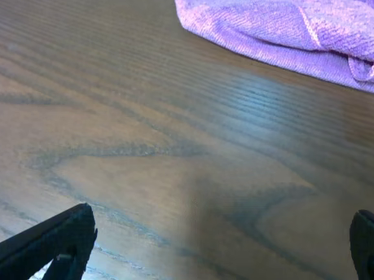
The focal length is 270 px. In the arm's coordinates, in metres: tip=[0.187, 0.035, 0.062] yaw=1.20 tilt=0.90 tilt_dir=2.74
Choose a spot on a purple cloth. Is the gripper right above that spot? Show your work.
Purple cloth: at (321, 28)
Where the gripper would land: (217, 244)
Gap right in the picture ≈ 0.074 m
Gap up in the picture ≈ 0.145 m
Picture right, in the arm's axes = (cos(yaw), sin(yaw)) = (cos(1.20), sin(1.20)) = (0.362, 0.932)
Picture up, in the arm's axes = (-sin(yaw), cos(yaw)) = (-0.932, 0.362)
Move = gap right * picture right + gap up * picture up = 0.074 * (0.362, 0.932) + 0.145 * (-0.932, 0.362) = (-0.108, 0.121) m
New position = tip + move = (0.187, 0.035) + (-0.108, 0.121) = (0.079, 0.156) m
Length of the move = sqrt((-0.108)^2 + 0.121^2) = 0.162 m
Lined up (within 0.02 m)? 0.162 >= 0.02, so no
